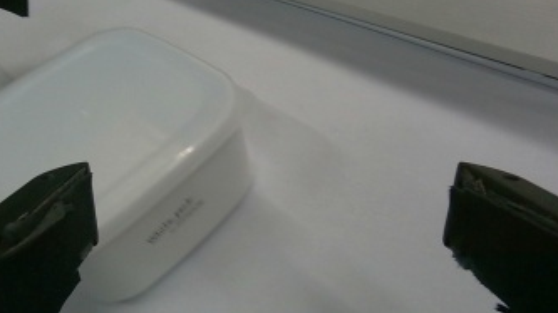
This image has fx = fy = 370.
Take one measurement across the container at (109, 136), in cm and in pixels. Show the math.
Real size: about 12.9 cm
Opposite edges: (32, 72), (202, 241)
Size in pixels = sqrt((202 - 32)^2 + (241 - 72)^2) = 240 px
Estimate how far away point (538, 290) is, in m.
0.066
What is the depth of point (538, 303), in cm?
6.7
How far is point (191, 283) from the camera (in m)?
0.176
